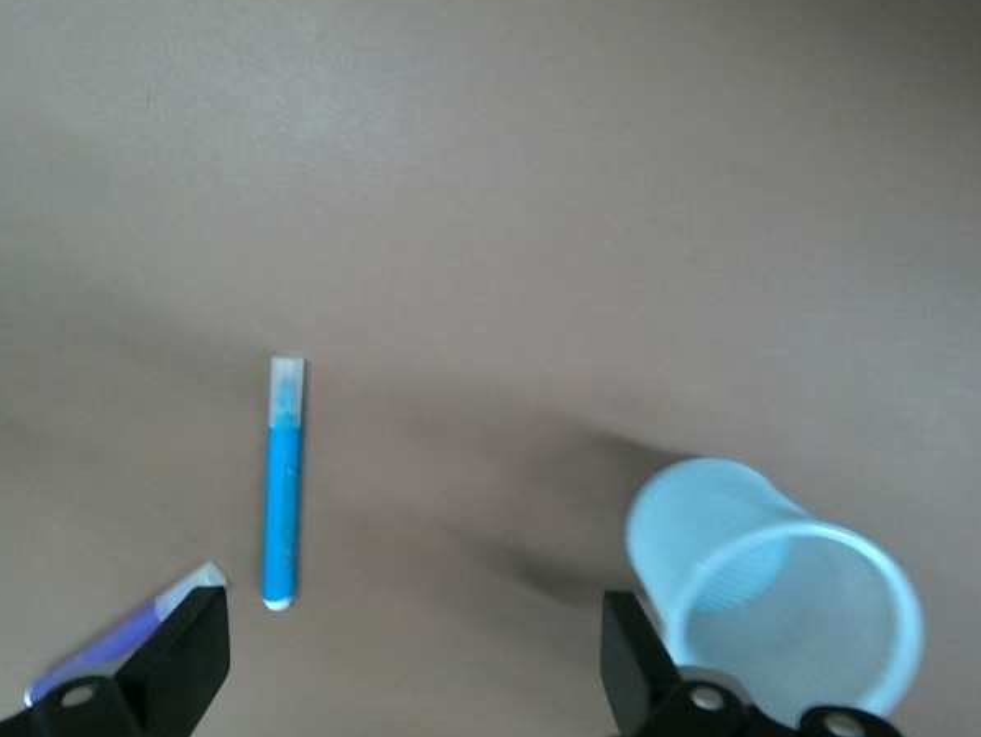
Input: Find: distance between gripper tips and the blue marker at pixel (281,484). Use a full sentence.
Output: The gap from the gripper tips to the blue marker at pixel (281,484) is around 174 millimetres.
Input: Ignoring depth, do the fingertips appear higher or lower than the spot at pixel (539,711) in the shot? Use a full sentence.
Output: In the shot, the fingertips appear higher than the spot at pixel (539,711).
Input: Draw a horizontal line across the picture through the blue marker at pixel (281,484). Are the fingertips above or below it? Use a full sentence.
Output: The fingertips appear below the blue marker at pixel (281,484) in the picture.
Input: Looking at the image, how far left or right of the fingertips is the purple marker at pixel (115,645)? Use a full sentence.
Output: The off-center distance of the purple marker at pixel (115,645) from the gripper centerline is 174 millimetres left.
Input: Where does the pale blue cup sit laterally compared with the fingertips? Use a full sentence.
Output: The arm's lateral step to align the jaws with the pale blue cup is 166 millimetres right.
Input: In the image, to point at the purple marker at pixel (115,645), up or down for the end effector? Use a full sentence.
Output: To be aimed dead at the purple marker at pixel (115,645), I should move in my camera view down.
